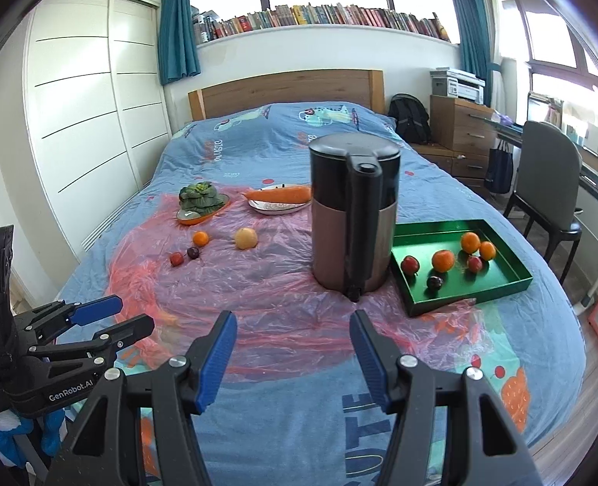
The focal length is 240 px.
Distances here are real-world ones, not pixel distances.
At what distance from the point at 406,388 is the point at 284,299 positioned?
0.321 meters

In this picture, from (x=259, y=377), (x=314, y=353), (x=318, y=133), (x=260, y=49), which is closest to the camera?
(x=259, y=377)

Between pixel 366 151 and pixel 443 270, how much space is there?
0.265m

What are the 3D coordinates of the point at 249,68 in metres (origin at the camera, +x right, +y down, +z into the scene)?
(-0.382, -1.387, 1.478)

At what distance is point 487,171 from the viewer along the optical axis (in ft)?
4.221

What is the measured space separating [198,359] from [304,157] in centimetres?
105.2

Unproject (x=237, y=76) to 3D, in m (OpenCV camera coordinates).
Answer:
(-0.482, -1.338, 1.512)

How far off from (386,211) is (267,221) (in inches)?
13.20

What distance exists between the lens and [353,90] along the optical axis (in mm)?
1535

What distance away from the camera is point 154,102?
4.653 ft

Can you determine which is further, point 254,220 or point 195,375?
point 254,220

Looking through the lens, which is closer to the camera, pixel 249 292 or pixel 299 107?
pixel 249 292

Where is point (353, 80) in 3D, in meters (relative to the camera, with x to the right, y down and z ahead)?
(0.430, -1.261, 1.485)

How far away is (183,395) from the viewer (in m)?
0.059

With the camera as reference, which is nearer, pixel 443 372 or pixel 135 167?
pixel 443 372

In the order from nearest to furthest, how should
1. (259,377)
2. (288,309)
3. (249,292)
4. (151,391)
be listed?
(151,391) < (259,377) < (288,309) < (249,292)

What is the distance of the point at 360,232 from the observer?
0.825 feet

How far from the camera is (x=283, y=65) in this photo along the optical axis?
57.89 inches

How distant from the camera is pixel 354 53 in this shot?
138.7 cm

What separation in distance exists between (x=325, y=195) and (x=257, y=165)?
30.83 inches

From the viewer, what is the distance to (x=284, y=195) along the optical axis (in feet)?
2.070

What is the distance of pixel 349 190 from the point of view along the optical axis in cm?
27.8

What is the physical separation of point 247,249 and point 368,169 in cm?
34.3
